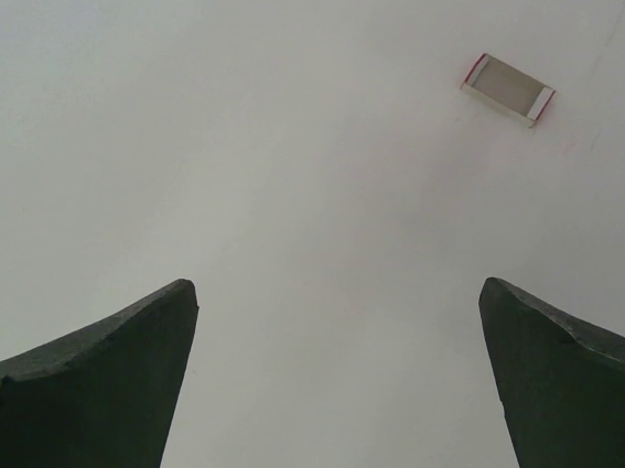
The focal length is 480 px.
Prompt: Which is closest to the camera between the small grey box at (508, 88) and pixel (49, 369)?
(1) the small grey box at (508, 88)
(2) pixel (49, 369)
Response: 2

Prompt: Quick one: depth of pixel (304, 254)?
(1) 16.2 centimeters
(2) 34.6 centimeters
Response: 2

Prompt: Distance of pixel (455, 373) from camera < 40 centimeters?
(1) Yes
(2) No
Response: 1

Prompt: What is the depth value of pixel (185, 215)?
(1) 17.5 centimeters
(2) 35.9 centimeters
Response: 2

